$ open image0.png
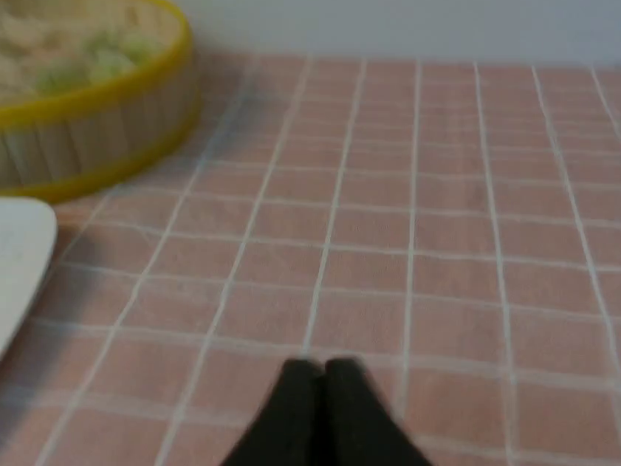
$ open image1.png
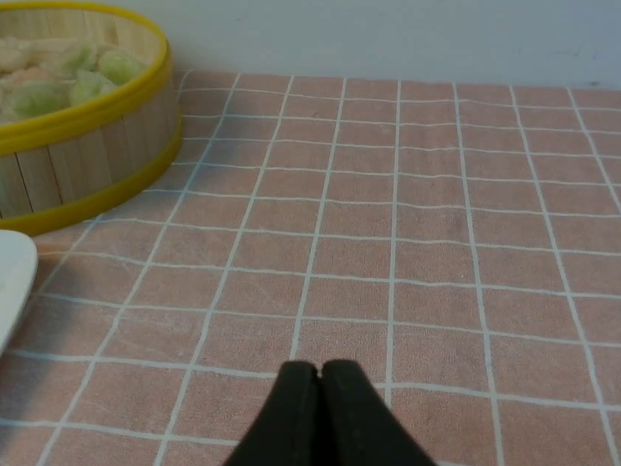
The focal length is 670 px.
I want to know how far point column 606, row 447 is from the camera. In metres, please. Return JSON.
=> {"answer_m": 0.289}
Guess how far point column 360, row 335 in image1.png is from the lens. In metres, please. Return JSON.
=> {"answer_m": 0.343}
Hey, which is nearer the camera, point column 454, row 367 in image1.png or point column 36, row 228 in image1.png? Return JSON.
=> {"answer": "point column 454, row 367 in image1.png"}
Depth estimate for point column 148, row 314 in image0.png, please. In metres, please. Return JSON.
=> {"answer_m": 0.337}
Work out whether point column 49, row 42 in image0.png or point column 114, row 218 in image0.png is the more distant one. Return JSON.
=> {"answer": "point column 49, row 42 in image0.png"}
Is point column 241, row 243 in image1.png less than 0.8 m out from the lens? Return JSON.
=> {"answer": true}
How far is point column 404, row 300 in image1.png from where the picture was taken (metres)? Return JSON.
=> {"answer_m": 0.365}
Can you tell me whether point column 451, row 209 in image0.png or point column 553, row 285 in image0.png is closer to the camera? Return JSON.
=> {"answer": "point column 553, row 285 in image0.png"}
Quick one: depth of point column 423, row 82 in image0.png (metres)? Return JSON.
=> {"answer_m": 0.574}
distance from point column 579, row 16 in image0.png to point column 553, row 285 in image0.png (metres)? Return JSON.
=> {"answer_m": 0.325}
